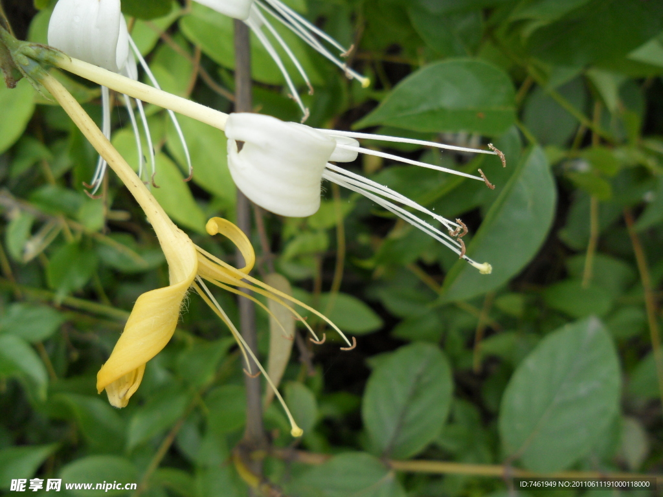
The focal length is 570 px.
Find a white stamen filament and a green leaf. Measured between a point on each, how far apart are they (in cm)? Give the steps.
White stamen filament: pixel (404, 140), depth ~ 6.3 cm
Green leaf: pixel (450, 100), depth ~ 9.6 cm
Gap in the image plane ~ 1.8 cm
Depth gap = 9.6 - 6.3 = 3.3 cm
Straight-line distance = sqrt(gap in the image plane**2 + depth gap**2) = sqrt(1.8**2 + 3.3**2) = 3.8 cm
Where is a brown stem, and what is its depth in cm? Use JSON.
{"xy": [245, 225], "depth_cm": 9.4}
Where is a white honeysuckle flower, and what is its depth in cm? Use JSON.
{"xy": [305, 164], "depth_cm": 5.6}
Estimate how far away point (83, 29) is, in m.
0.063
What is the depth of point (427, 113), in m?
0.094
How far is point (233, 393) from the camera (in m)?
0.119
